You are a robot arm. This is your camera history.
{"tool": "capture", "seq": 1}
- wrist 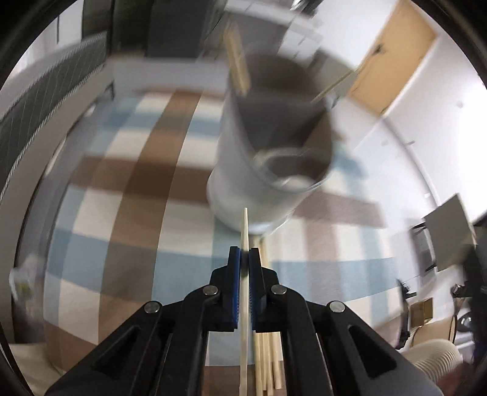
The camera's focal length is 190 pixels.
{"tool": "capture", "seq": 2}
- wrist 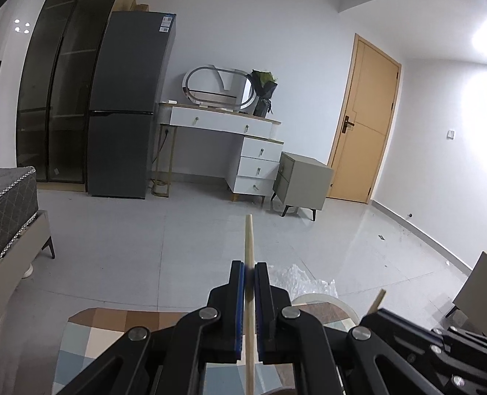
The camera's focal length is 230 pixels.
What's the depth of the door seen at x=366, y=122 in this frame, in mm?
2399
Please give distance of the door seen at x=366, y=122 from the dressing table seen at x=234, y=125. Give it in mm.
1808
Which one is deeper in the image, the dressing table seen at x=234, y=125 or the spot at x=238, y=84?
spot at x=238, y=84
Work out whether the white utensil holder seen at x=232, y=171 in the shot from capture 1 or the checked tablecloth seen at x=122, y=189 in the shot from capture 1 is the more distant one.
checked tablecloth
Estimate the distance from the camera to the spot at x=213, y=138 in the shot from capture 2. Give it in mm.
2063
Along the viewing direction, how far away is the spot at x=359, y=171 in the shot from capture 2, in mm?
2648
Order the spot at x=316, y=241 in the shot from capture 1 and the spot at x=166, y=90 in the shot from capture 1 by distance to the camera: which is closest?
spot at x=316, y=241 in the shot from capture 1
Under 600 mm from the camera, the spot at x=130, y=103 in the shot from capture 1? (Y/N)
Y
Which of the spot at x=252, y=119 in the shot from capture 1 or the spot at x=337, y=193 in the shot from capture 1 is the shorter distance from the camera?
spot at x=252, y=119 in the shot from capture 1
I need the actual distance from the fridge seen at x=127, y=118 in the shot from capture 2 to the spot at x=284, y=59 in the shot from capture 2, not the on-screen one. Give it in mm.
1526
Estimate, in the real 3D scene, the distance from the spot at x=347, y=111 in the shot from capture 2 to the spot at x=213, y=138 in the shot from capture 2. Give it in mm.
1539
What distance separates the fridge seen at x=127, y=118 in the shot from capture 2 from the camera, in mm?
1310
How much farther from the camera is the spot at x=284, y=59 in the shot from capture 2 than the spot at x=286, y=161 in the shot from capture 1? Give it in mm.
1728
